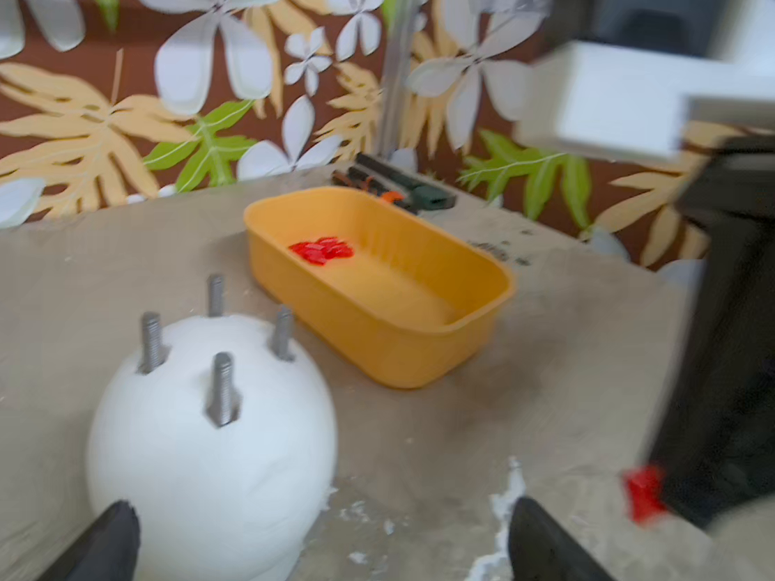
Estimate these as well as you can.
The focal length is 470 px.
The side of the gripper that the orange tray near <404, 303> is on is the right.
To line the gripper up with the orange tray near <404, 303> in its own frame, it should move 7.7 cm to the right and 15.7 cm down.
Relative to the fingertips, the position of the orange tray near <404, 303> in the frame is higher.
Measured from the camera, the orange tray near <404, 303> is 46.9 cm away.
